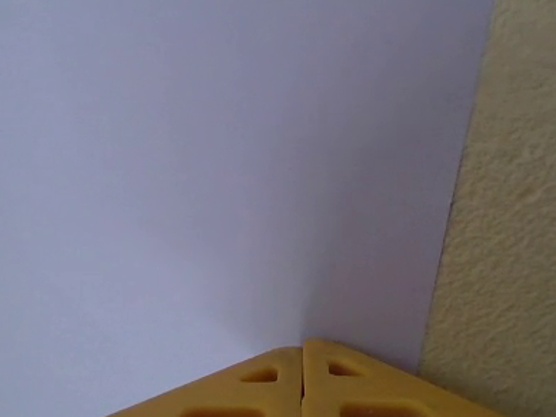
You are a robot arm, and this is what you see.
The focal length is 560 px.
In three-dimensional space, how far apart are the point at (440, 149) and the point at (449, 112)? Answer in a sentence.
Measured point to point, the point at (440, 149) and the point at (449, 112) are 0.5 cm apart.
Give me the range from the camera to the point at (270, 399). Answer in a sentence.
In this image, the depth of the point at (270, 399) is roughly 7.4 cm.
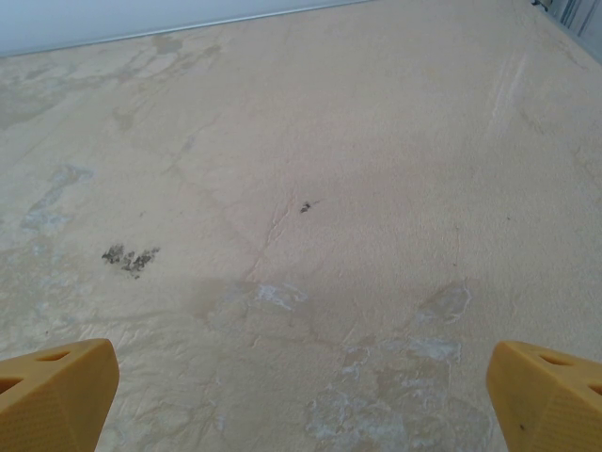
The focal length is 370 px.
In three-dimensional space, how far apart are the point at (31, 380) and the point at (385, 282)? Answer in a sentence.
Measured point to point, the point at (31, 380) and the point at (385, 282) are 13.9 cm apart.
Give me the range from the camera to the point at (385, 282). Answer in a sentence.
In this image, the depth of the point at (385, 282) is roughly 17.5 cm.
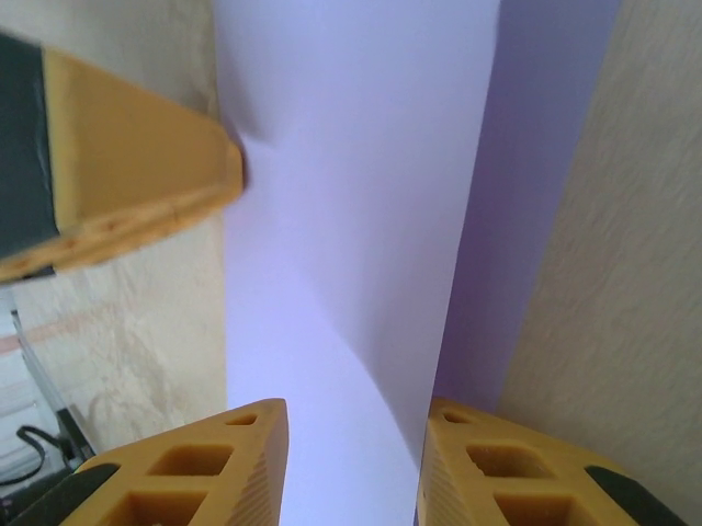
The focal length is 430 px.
In three-dimensional space, how far apart are the point at (455, 84) and the point at (409, 491)? Answer in a sentence.
Measured point to point, the point at (455, 84) and the point at (409, 491) are 9.8 cm apart.
Give me the range from the camera to the point at (488, 327). Answer in a sentence.
In this image, the depth of the point at (488, 327) is roughly 8.5 cm.
